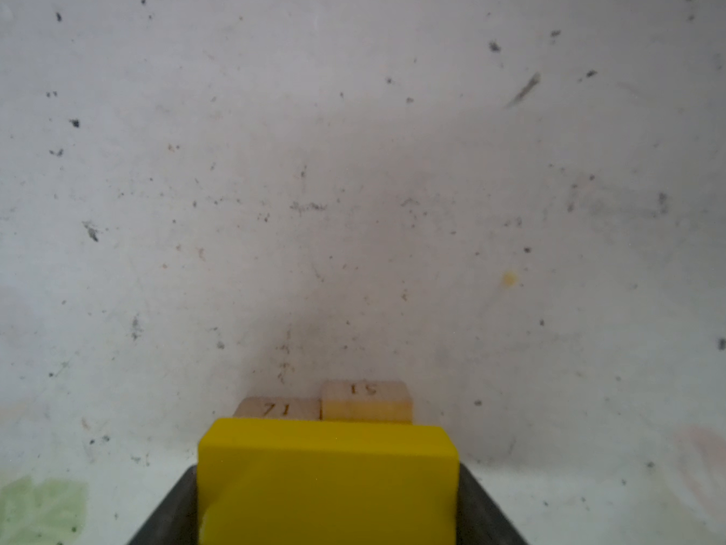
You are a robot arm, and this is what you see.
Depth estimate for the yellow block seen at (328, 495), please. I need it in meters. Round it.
Approximately 0.08 m.

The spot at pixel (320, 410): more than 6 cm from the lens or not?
Yes.

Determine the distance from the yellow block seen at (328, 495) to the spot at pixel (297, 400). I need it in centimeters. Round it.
Approximately 3 cm.

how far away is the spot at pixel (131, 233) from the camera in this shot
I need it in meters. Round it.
Approximately 0.10 m.

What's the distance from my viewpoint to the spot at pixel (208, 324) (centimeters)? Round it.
Approximately 11 cm.

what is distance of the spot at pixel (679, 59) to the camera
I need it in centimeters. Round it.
Approximately 11 cm.

